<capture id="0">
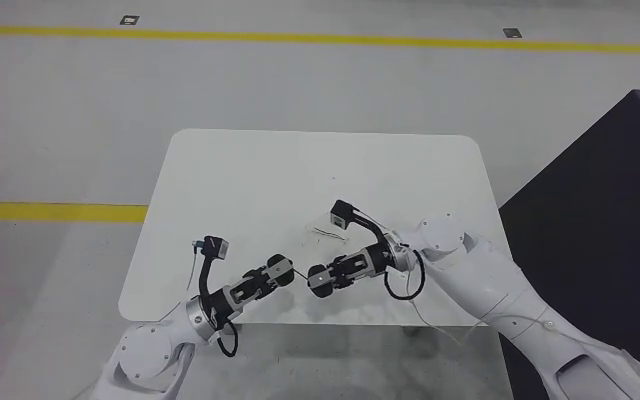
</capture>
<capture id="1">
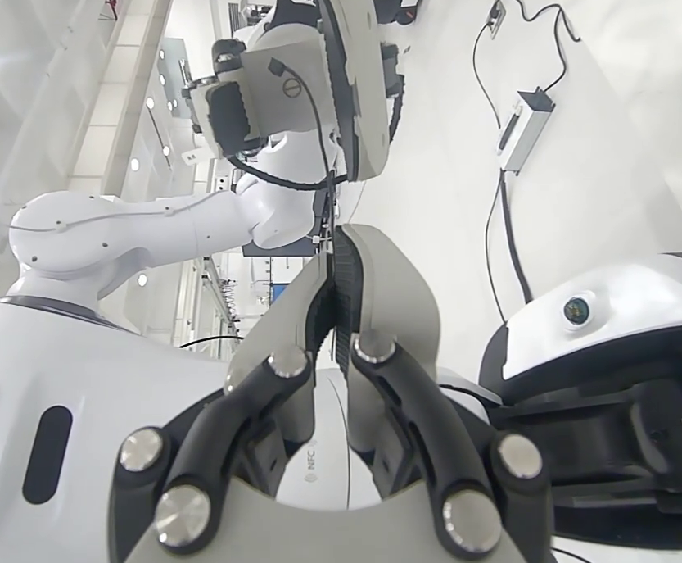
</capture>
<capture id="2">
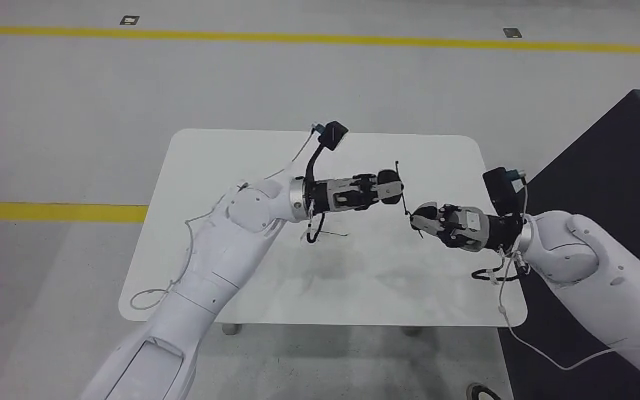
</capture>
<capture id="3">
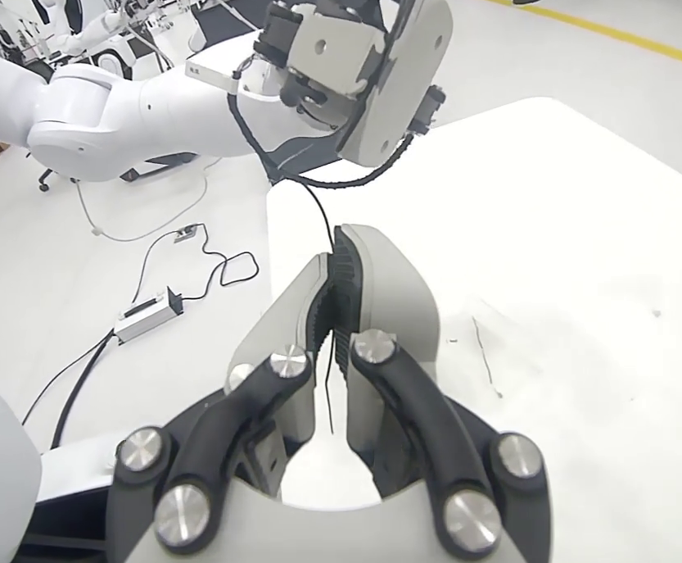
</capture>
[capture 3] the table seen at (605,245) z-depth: 0.48m
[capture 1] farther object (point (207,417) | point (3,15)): point (3,15)
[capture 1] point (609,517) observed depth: 0.70m
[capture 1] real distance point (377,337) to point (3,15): 5.49m
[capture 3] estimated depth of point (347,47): 0.12m
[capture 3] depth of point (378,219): 0.63m
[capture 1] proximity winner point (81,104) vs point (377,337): point (377,337)
